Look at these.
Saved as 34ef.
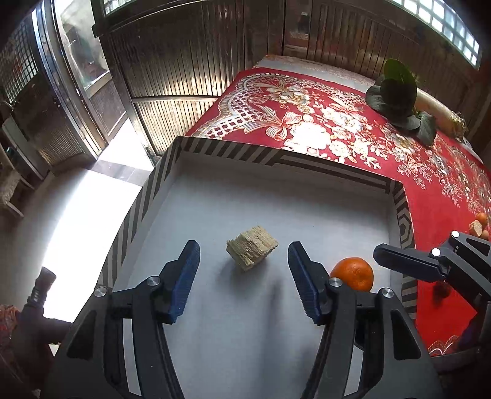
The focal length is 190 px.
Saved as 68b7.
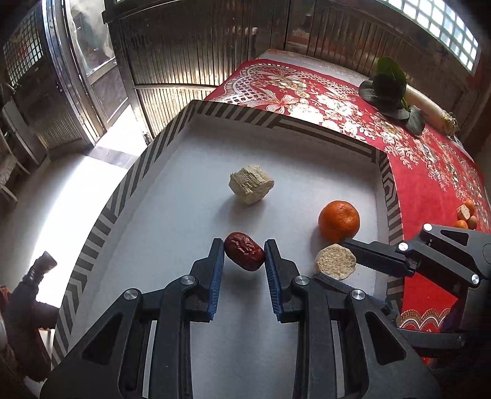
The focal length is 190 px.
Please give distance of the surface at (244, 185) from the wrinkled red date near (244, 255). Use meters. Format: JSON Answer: {"value_m": 0.052}
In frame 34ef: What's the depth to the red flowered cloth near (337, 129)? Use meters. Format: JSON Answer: {"value_m": 0.223}
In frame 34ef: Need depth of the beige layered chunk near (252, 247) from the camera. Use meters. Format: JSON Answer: {"value_m": 0.116}
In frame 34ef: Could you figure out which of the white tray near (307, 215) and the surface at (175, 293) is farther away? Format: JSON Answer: {"value": "white tray near (307, 215)"}
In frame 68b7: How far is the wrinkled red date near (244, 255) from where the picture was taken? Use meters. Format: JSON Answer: {"value_m": 0.110}
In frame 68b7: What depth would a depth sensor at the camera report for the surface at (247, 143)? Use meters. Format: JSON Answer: {"value_m": 0.192}
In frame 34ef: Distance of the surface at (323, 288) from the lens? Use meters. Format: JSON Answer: {"value_m": 0.073}
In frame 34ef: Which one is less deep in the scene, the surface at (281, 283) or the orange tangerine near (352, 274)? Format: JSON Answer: {"value": "orange tangerine near (352, 274)"}
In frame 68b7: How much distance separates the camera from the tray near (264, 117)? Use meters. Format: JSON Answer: {"value_m": 0.182}
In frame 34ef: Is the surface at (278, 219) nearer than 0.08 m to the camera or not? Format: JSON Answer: {"value": false}
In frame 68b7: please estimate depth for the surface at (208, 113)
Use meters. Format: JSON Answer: {"value_m": 0.194}
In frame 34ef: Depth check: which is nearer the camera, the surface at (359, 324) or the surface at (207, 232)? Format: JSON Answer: {"value": "surface at (359, 324)"}
